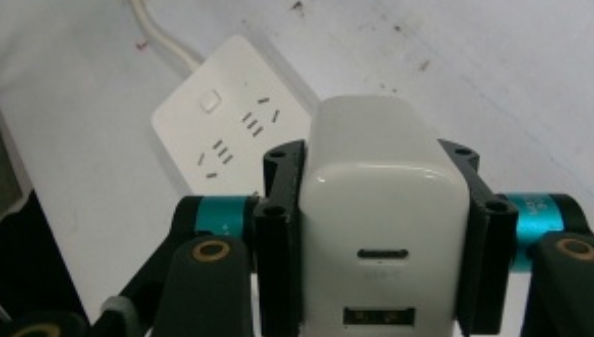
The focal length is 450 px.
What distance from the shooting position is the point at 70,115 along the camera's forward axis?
0.377 m

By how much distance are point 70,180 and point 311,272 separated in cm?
33.4

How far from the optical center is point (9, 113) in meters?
0.410

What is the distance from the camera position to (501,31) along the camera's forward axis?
0.249 meters

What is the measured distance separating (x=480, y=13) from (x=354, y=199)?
0.747 ft

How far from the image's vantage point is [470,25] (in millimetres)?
257

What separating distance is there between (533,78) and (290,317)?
218 mm

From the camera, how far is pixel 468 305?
0.270 ft

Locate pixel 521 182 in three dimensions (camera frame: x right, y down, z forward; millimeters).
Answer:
(120, 8, 231)

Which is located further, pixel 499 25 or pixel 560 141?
pixel 499 25

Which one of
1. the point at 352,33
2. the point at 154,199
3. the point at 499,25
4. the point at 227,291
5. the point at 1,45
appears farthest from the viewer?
the point at 1,45

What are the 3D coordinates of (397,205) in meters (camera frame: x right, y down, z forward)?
(0.017, 0.006, 0.077)

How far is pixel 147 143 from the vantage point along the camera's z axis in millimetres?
338

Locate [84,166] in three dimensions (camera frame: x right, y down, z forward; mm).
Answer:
(-167, -2, 359)

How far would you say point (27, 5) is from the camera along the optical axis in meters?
0.431

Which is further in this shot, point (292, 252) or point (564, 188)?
point (564, 188)

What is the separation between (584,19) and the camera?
232 mm

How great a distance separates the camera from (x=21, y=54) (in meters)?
0.419

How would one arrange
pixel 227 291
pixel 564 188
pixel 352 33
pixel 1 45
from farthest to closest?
pixel 1 45
pixel 352 33
pixel 564 188
pixel 227 291

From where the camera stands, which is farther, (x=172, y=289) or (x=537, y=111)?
(x=537, y=111)

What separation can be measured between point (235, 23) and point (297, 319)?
28.1cm

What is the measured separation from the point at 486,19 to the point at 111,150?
28.4 cm

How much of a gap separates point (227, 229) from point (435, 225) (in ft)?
0.124
